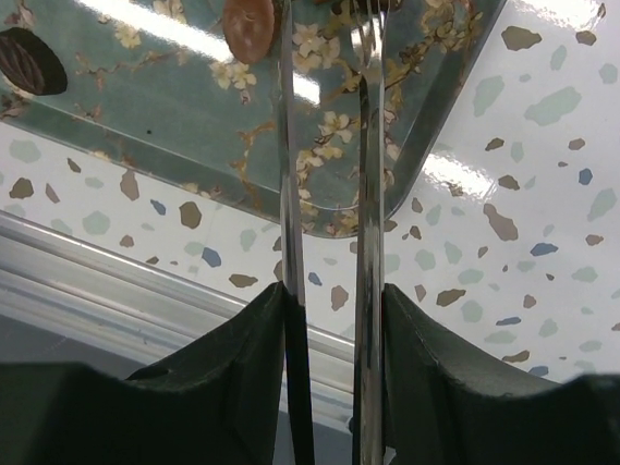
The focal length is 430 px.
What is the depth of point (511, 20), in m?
0.21
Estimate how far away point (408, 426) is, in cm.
9.0
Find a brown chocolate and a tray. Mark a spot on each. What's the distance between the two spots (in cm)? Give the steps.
Brown chocolate: pixel (27, 61), depth ≈ 21.6 cm
Tray: pixel (160, 101), depth ≈ 23.4 cm
Difference across the image ≈ 6.3 cm
Depth difference = 23.4 - 21.6 = 1.8 cm
Distance = √(difference across the image² + depth difference²) = √(6.3² + 1.8²) = 6.6 cm
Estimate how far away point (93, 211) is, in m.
0.28
